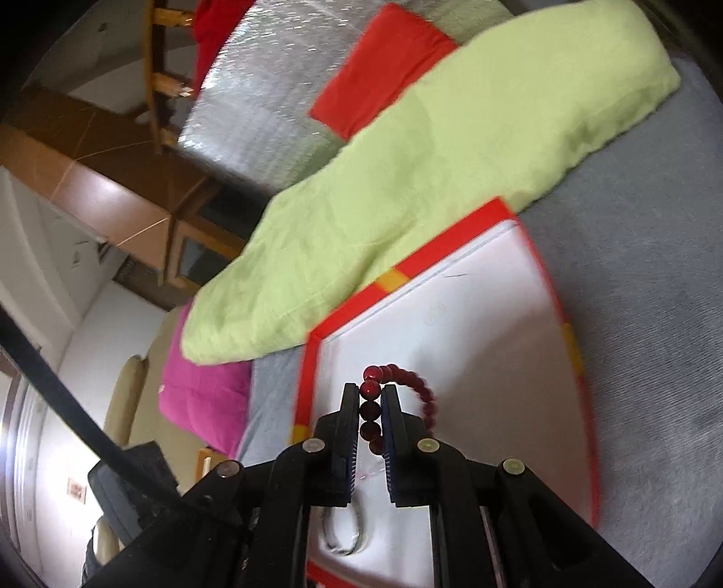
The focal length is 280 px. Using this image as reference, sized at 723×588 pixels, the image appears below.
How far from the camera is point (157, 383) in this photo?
30.84 inches

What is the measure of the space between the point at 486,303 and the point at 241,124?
888 millimetres

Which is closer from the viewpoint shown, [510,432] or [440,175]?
[510,432]

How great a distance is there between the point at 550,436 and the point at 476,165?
197mm

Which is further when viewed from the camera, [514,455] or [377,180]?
[377,180]

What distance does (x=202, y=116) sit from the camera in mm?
586

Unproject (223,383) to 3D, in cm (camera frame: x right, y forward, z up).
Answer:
(-30.5, 52.7, -14.0)

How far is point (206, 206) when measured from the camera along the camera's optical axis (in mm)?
796

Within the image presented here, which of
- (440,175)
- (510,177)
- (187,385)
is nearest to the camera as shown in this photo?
(510,177)

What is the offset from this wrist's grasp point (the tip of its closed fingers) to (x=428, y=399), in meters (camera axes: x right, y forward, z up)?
(0.037, 0.034, -0.013)

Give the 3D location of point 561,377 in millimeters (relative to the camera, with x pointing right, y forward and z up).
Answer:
(100, 115, -30)

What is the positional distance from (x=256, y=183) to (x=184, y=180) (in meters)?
0.29

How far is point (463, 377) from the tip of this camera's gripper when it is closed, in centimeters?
7.2

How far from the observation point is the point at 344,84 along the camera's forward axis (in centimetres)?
50.8

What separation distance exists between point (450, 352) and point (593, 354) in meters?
0.10

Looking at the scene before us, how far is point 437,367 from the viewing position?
0.19m

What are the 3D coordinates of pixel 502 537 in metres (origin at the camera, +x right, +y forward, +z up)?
(0.033, 0.046, -0.053)

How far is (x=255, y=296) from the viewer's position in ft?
1.29

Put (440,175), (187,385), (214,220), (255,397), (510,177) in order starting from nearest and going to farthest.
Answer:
(510,177)
(440,175)
(255,397)
(187,385)
(214,220)

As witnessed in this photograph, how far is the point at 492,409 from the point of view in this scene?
14.1 cm

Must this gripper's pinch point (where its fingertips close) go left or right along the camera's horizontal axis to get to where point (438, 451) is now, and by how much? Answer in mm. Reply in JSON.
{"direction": "right", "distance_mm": 20}

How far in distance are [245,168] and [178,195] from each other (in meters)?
0.26

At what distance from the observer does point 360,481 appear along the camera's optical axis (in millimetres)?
197

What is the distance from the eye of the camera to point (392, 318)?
257mm

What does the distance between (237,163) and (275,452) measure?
2.908ft

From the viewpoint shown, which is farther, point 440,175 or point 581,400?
point 440,175

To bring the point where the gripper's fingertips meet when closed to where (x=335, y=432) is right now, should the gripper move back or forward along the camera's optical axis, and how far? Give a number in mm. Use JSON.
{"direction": "back", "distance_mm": 41}
